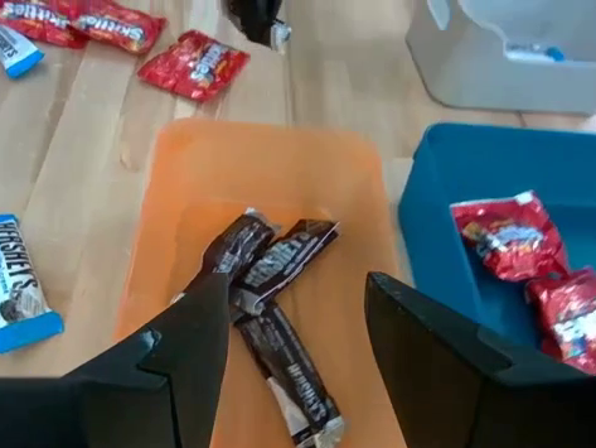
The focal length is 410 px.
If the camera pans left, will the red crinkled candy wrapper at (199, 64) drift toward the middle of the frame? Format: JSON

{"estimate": "yes"}

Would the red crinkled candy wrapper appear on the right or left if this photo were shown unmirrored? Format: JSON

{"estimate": "left"}

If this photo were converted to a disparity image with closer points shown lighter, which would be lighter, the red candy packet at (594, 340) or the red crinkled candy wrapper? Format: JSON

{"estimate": "the red candy packet"}

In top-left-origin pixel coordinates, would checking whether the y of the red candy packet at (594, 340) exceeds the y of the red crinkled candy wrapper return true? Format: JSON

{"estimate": "yes"}

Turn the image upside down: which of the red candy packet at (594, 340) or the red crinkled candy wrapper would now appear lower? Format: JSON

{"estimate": "the red crinkled candy wrapper"}

